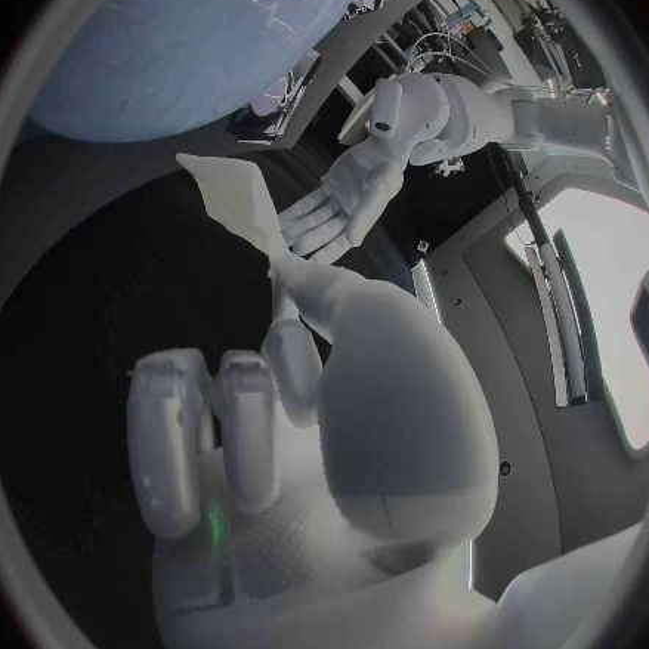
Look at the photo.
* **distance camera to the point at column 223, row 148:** 0.302 m
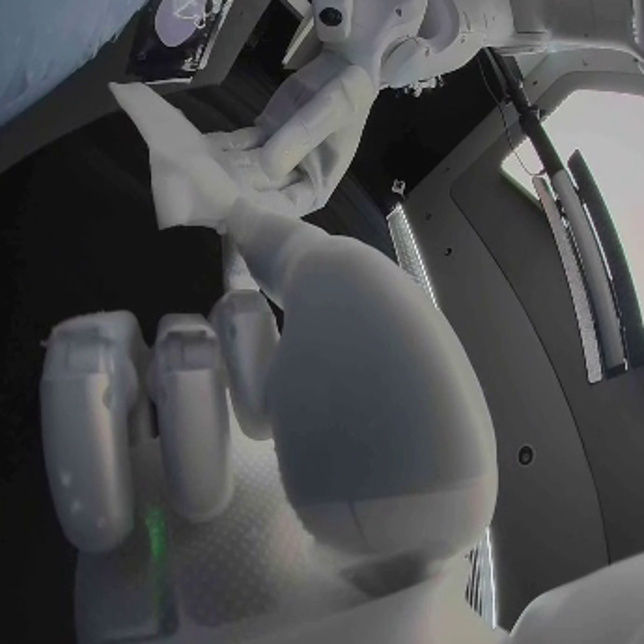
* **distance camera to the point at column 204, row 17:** 0.231 m
